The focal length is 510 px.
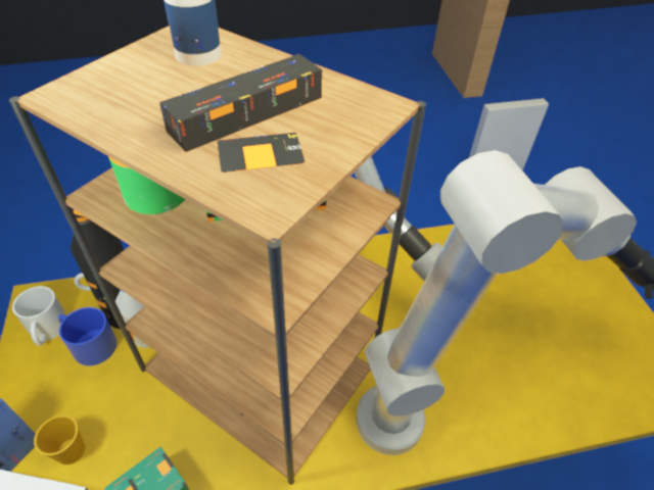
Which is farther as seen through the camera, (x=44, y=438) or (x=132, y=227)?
(x=44, y=438)

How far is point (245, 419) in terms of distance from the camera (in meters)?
0.98

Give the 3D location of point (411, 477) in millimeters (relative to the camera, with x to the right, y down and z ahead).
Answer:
(152, 419, 925)

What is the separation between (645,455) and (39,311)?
1784mm

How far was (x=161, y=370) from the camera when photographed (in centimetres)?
104.7

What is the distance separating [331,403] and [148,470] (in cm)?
34.8

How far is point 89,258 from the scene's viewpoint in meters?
0.79

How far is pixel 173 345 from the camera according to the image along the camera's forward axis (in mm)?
909

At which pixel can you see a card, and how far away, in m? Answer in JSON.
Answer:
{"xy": [260, 152], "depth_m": 0.535}

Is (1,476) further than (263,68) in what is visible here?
Yes

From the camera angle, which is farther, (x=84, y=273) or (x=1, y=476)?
(x=84, y=273)

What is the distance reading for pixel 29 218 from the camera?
224.3 centimetres

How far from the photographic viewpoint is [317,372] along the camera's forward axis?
882 mm

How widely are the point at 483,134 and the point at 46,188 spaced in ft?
6.43

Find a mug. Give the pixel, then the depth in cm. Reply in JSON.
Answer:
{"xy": [84, 331], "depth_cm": 109.6}

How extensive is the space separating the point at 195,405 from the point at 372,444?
348 millimetres

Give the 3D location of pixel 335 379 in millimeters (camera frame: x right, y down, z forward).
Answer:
(15, 229, 874)

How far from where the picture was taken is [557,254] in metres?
1.30

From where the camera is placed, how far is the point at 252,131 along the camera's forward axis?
1.844 feet

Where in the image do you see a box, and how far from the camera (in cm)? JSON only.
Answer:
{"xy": [240, 101], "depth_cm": 53.7}
